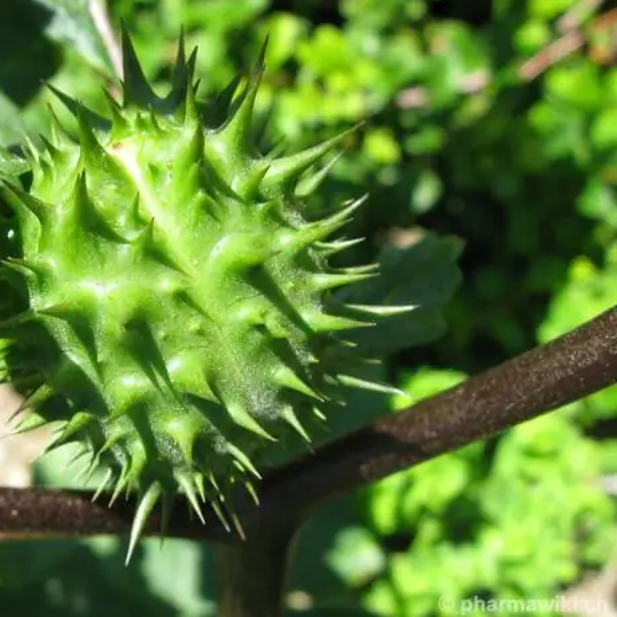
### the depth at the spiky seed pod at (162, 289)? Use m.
Approximately 0.166 m

